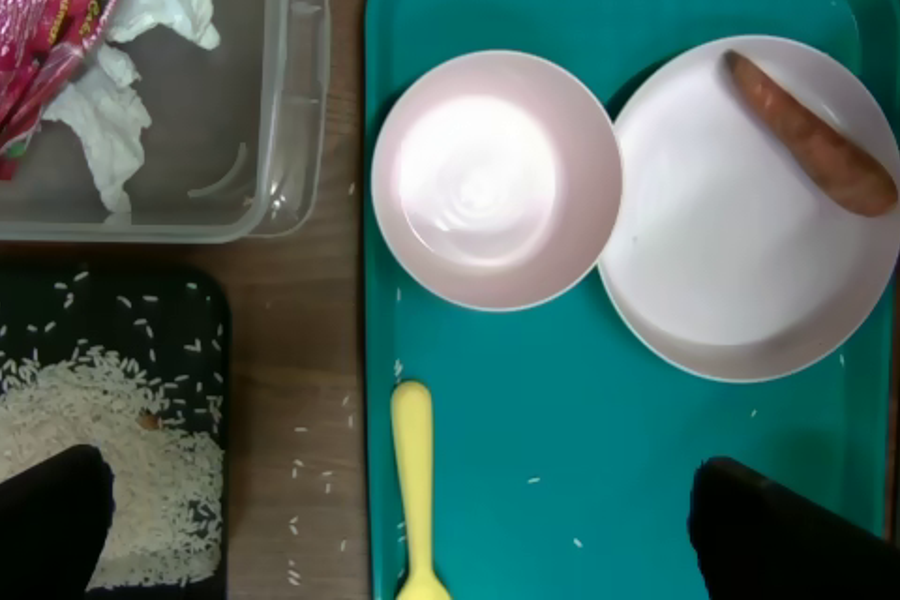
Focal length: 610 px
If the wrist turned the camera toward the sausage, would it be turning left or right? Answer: right
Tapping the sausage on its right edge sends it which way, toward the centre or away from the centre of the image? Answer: toward the centre
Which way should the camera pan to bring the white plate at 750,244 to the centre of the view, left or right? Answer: right
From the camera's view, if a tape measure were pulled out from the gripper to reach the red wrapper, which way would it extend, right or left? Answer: left
